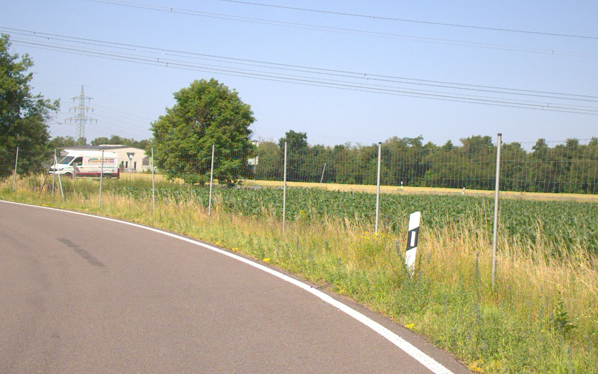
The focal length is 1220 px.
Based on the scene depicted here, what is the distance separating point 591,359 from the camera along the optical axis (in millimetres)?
9288

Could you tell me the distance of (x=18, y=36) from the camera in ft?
227

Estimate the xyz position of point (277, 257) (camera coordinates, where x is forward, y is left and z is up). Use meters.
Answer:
(19.25, 0.34, -1.12)

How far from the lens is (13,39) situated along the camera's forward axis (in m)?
68.7

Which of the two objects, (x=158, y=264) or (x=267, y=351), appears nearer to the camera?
(x=267, y=351)

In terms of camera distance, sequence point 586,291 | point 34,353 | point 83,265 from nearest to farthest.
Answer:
point 34,353 → point 586,291 → point 83,265

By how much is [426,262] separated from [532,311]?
2642 millimetres

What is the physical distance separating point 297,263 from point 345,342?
7244mm

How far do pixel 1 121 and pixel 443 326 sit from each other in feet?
196

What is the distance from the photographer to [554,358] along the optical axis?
938 cm

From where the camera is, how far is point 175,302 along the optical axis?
14099 millimetres

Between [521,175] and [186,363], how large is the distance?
531 cm

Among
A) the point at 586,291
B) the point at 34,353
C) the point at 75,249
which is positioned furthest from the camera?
the point at 75,249

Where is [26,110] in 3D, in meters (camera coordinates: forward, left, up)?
(68.54, 15.39, 4.28)

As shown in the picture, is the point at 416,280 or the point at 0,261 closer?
the point at 416,280

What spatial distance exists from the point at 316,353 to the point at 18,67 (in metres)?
60.9

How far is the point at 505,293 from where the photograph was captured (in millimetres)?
13251

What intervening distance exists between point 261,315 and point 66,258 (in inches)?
325

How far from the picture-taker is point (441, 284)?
14.7 m

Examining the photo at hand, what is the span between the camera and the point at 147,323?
12254 millimetres

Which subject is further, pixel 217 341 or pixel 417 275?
pixel 417 275

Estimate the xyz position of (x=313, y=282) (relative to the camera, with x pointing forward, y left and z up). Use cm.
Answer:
(1630, -19, -127)

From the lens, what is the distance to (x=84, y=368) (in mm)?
9543
